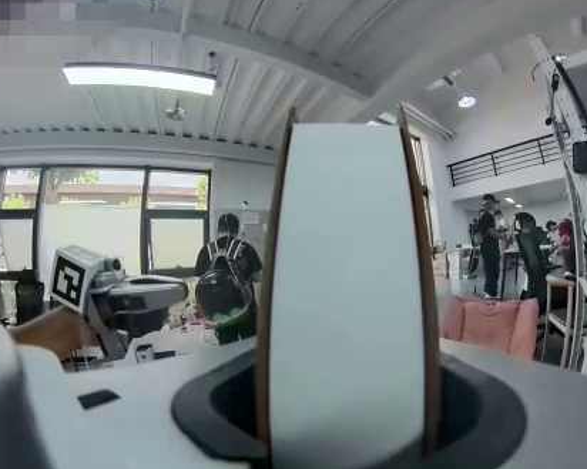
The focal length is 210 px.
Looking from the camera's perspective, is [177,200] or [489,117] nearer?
[177,200]

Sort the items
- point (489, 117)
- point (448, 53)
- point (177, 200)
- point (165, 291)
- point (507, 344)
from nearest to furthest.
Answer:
point (165, 291), point (507, 344), point (448, 53), point (177, 200), point (489, 117)

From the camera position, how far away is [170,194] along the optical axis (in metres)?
3.225

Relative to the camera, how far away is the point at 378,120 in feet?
17.588

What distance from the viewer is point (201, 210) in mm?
3381

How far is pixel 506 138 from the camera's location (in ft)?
13.824

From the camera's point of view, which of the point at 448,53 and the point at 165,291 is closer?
the point at 165,291

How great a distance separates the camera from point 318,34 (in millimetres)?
1344

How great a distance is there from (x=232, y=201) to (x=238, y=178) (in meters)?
0.373

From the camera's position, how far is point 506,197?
4877 millimetres

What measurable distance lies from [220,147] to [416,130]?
6.000 m

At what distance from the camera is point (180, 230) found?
3.256 metres

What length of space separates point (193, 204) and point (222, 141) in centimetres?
105.4

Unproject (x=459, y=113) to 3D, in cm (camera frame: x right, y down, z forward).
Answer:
(557.8, -435.4, 547.5)

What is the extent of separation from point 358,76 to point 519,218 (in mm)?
2022

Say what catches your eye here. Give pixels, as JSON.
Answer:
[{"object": "white page block", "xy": [346, 298]}]

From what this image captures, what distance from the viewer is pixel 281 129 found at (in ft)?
9.389

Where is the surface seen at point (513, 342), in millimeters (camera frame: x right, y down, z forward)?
(1261, 677, 782)
